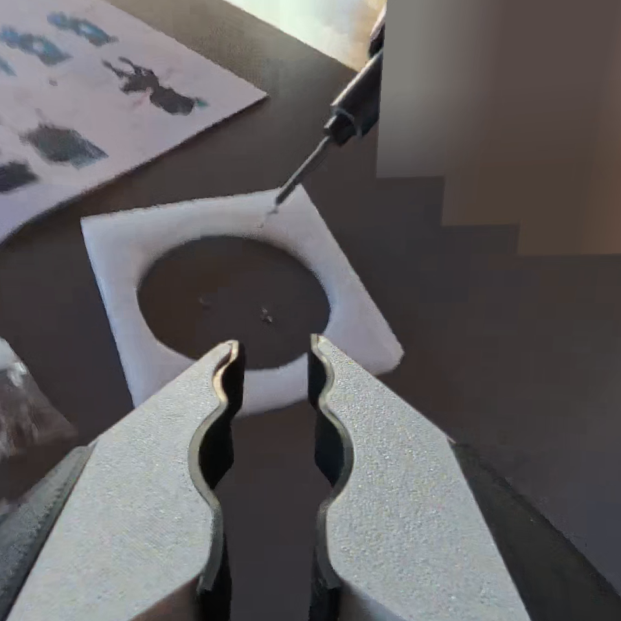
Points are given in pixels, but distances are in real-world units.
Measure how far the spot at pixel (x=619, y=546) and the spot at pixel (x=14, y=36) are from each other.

45 cm

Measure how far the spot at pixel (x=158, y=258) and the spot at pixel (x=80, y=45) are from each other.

21 cm

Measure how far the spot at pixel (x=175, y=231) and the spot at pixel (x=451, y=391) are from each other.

15 cm

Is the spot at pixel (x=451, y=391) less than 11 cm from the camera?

No

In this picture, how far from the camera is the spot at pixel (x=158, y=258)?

26 cm

